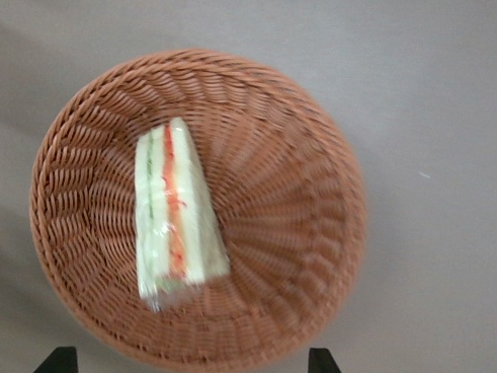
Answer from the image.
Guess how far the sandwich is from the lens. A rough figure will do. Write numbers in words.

Twenty-nine centimetres

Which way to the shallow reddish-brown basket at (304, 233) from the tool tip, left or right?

Right

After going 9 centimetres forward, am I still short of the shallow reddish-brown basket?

Yes

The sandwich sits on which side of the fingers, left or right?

Left

